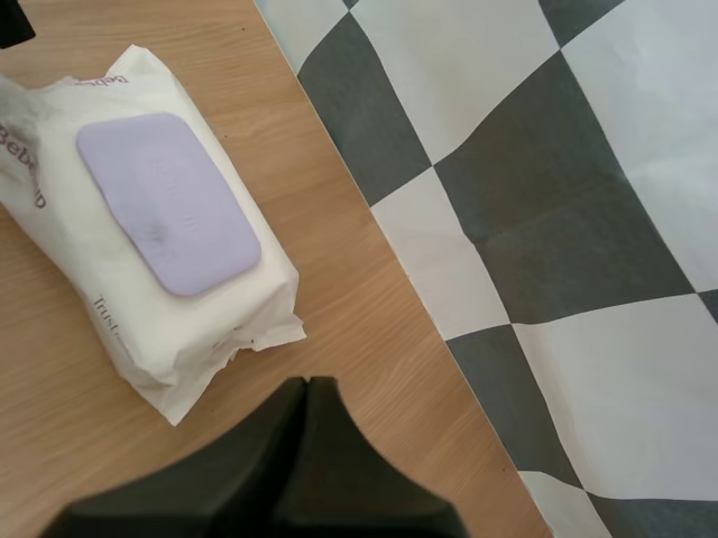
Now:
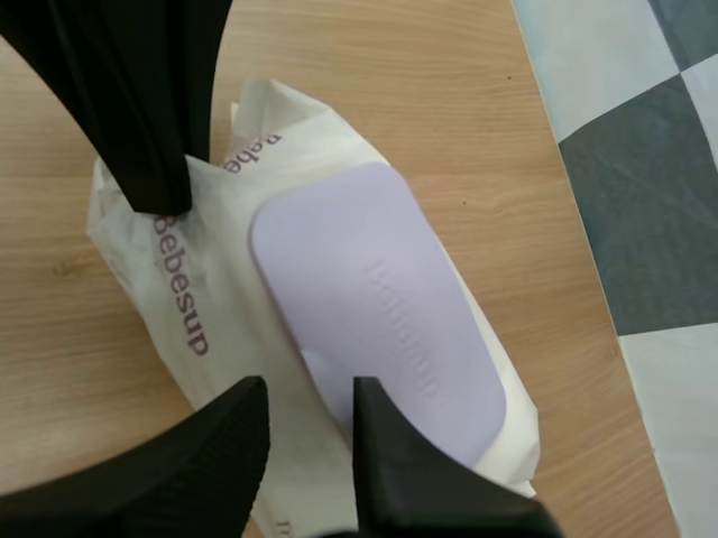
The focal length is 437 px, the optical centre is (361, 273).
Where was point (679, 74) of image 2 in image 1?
[349, 11]
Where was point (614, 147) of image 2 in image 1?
[329, 71]
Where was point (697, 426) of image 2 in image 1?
[421, 250]
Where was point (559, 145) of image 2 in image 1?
[297, 76]
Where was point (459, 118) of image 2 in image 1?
[206, 69]
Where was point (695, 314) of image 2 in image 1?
[401, 177]
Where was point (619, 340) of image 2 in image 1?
[371, 209]
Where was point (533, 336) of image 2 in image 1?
[302, 220]
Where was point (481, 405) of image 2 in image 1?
[228, 252]
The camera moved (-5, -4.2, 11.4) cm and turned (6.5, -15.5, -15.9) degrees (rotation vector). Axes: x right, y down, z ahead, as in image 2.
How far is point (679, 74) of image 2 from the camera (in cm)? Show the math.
In image 1: (349, 11)
Lens distortion: small
With the camera's turn undone = (349, 11) rotated by (-6.5, 15.5, 15.9) degrees = (531, 86)
Disparity in x = 531 − 679 = -148 px
Pixels from centre = 531 − 361 = 170 px
Depth = (focal length × move right − pixels from centre × move ahead) / disparity = (437 × (-5) − 170 × 11.4) / (-148) = (-2185 − 1938) / (-148) = -4123 / (-148) = 27.9 cm
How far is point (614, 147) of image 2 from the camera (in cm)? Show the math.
In image 1: (329, 71)
Lens distortion: small
With the camera's turn undone = (329, 71) rotated by (-6.5, 15.5, 15.9) degrees = (496, 138)
Disparity in x = 496 − 614 = -118 px
Pixels from centre = 496 − 361 = 135 px
Depth = (focal length × move right − pixels from centre × move ahead) / disparity = (437 × (-5) − 135 × 11.4) / (-118) = (-2185 − 1539) / (-118) = -3724 / (-118) = 31.6 cm
